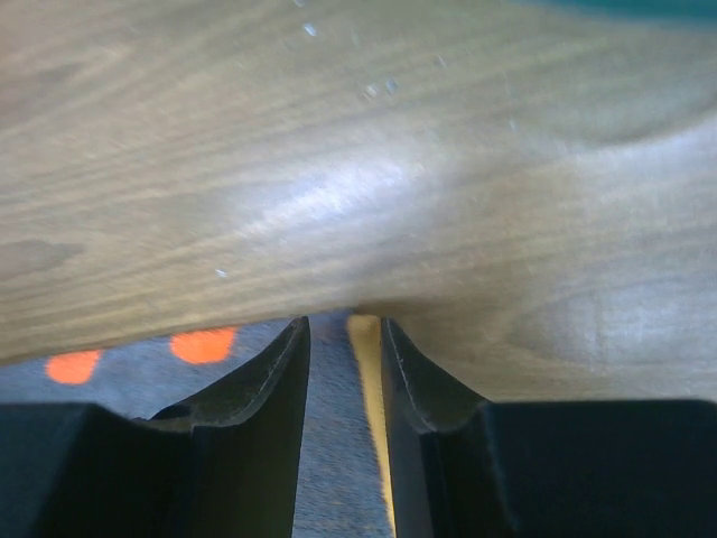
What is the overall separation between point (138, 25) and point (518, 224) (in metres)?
0.175

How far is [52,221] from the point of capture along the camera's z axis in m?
0.221

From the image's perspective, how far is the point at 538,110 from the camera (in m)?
0.138

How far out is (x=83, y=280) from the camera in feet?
0.725

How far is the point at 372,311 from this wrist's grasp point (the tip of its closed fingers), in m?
0.023

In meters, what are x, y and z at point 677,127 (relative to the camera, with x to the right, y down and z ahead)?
(0.092, -0.042, 0.127)

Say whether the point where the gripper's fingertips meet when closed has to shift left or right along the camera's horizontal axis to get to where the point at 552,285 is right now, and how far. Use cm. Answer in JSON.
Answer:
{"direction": "right", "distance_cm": 7.0}

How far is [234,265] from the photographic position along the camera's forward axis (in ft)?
0.616

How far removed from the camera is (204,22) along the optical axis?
0.567 ft

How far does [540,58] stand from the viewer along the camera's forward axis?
135 millimetres

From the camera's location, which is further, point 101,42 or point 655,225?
point 101,42

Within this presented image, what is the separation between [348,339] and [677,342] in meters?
0.111

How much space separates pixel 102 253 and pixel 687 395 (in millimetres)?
247

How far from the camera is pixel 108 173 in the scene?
0.666ft

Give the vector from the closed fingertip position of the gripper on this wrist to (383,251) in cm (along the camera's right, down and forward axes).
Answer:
(1.4, -2.7, 1.5)

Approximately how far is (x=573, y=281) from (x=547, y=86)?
6.3 centimetres

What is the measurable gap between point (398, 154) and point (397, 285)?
0.156 feet

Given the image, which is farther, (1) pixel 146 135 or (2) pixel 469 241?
(1) pixel 146 135

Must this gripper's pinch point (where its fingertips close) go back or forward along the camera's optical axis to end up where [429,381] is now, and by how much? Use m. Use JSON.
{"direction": "back", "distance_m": 0.058}

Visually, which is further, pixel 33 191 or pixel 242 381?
pixel 33 191

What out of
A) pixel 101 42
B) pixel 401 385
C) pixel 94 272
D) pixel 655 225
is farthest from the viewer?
pixel 94 272

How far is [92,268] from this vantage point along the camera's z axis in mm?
217

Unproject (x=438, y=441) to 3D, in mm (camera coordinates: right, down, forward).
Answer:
(8, 17, 44)

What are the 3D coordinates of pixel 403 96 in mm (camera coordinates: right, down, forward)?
(15, -60, 152)

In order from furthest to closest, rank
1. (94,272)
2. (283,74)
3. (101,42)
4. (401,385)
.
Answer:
(94,272), (101,42), (283,74), (401,385)

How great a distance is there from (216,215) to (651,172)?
0.159m

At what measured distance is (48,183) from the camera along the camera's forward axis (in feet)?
0.713
